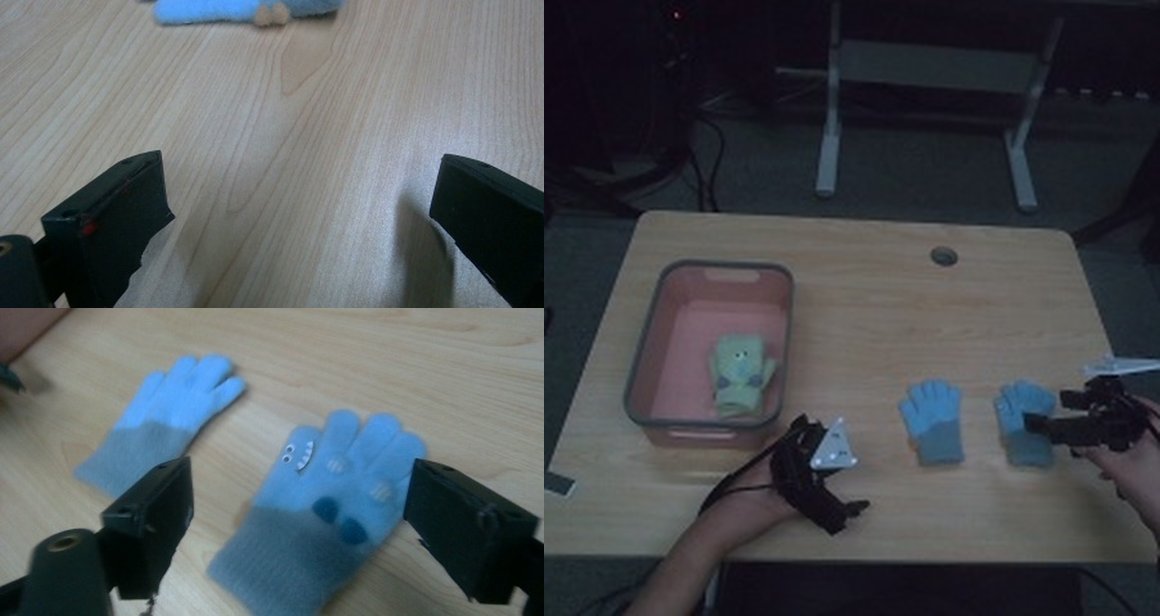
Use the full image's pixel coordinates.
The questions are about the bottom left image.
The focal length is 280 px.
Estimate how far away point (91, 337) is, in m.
0.279
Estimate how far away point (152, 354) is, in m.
0.249
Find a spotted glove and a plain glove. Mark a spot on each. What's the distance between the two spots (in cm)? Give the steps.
Spotted glove: pixel (327, 501), depth ≈ 15.9 cm
Plain glove: pixel (161, 417), depth ≈ 19.8 cm
Gap across the image ≈ 12.3 cm
Depth gap = 19.8 − 15.9 = 3.9 cm
Distance = √(gap across the image² + depth gap²) = √(12.3² + 3.9²) = 12.9 cm
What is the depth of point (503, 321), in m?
0.190
